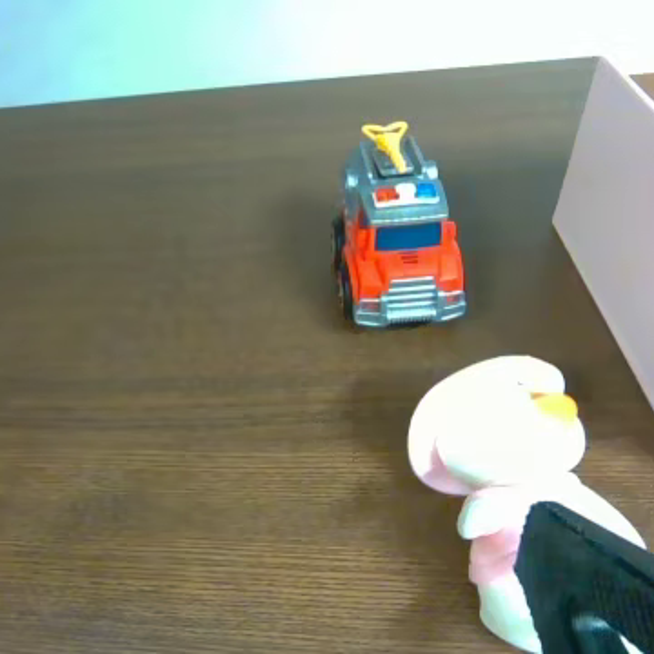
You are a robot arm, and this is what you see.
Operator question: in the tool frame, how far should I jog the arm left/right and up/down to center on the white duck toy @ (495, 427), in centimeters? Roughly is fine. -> right 9 and down 5
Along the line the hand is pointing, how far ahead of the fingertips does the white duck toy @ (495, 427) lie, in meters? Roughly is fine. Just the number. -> 0.11
